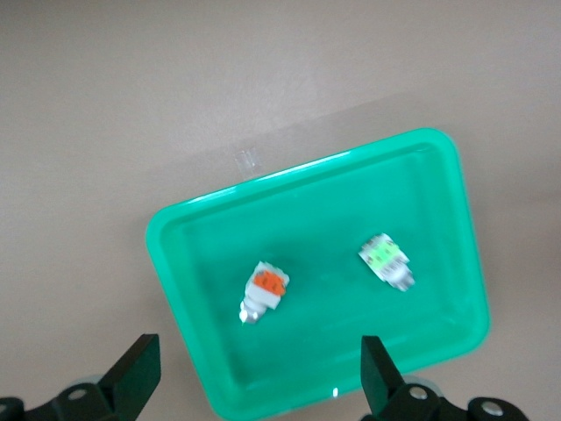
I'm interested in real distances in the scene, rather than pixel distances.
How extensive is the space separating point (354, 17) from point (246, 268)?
288mm

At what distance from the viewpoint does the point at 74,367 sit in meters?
0.39

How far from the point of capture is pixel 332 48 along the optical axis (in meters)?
0.35

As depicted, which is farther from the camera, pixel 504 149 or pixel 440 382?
pixel 440 382

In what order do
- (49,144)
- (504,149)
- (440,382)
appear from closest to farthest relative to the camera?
(49,144), (504,149), (440,382)

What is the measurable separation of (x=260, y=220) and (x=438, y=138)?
0.662 ft

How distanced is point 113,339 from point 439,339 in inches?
14.95

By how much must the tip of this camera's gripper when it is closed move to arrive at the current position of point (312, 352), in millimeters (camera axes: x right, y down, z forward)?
(45, 103, 242)

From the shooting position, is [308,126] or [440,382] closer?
[308,126]

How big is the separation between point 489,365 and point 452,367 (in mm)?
48

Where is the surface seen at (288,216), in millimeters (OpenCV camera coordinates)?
(6, 2, 374)

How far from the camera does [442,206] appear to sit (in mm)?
373

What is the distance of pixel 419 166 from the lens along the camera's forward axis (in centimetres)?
37.2

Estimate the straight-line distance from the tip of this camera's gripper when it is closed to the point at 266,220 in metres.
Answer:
0.22

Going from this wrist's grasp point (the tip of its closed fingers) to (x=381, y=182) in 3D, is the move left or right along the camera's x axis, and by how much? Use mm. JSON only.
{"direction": "right", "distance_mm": 119}

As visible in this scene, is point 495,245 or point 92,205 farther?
point 495,245

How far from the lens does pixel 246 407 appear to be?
38.8 centimetres

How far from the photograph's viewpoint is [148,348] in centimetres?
13.7

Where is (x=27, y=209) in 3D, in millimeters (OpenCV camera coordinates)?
(-271, -5, 357)

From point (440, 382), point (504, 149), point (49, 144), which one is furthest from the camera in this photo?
point (440, 382)

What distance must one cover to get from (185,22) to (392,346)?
0.42m

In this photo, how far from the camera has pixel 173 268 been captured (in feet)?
1.16

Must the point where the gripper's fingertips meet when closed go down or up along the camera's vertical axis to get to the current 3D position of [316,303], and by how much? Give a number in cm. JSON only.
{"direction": "down", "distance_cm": 4.2}

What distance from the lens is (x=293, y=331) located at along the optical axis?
40.0cm

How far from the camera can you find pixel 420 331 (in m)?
0.41

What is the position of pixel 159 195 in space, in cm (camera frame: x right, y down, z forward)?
(-13.2, -2.1, 36.3)

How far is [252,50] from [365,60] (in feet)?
0.39
